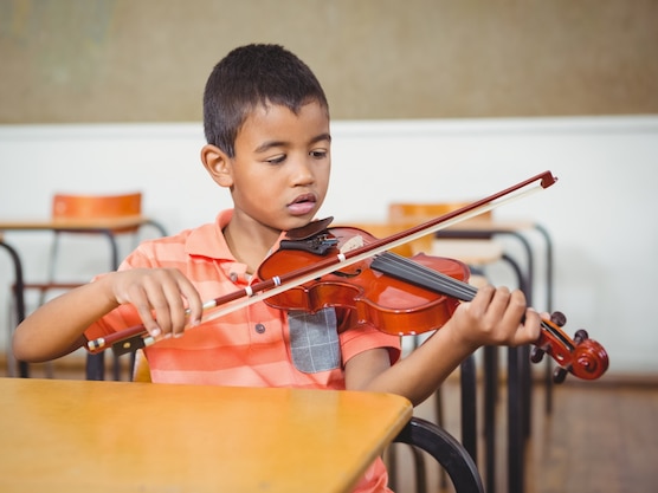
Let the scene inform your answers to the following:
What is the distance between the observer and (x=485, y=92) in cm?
393

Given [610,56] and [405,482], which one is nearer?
[405,482]

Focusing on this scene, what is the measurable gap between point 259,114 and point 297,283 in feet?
1.04

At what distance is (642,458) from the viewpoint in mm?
2766

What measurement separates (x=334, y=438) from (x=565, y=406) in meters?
2.99

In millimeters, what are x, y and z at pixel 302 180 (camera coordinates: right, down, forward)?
(-36, -89, 1188)

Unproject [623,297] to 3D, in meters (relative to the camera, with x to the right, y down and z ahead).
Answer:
(1.28, 0.22, 3.88)

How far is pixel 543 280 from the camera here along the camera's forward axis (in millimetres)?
3947

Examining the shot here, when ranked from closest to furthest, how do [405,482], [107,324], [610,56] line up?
[107,324] → [405,482] → [610,56]

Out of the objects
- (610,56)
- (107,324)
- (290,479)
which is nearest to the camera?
(290,479)

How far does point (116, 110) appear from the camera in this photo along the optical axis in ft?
14.0

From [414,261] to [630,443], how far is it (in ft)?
6.64

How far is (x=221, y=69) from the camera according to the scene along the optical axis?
1.33 m

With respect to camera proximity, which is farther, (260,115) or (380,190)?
(380,190)

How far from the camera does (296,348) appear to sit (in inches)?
46.0

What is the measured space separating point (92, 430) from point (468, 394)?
1.02 meters

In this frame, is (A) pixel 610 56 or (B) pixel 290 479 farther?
(A) pixel 610 56

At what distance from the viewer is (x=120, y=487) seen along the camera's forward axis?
22.4 inches

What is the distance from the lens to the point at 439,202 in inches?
146

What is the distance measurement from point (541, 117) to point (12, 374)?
8.35ft

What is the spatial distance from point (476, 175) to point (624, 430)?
1.33 meters

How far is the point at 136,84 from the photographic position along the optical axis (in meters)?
4.25

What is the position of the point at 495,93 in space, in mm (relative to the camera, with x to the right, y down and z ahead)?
(733, -673, 3917)
